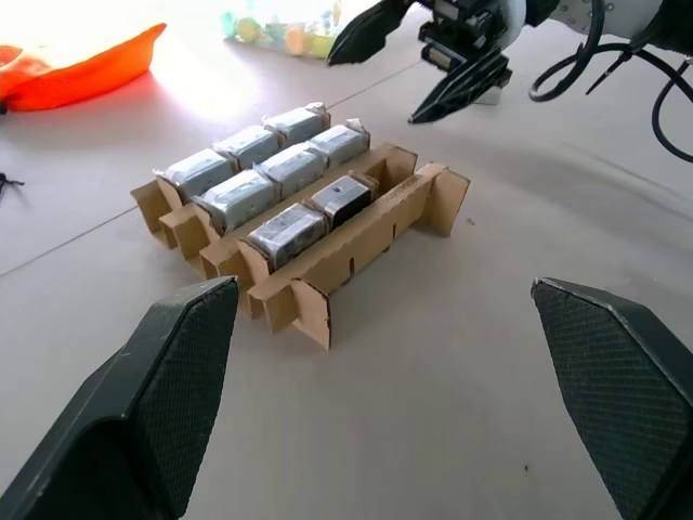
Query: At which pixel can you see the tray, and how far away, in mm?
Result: (315, 293), 223 millimeters
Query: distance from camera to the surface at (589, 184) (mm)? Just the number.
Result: 370
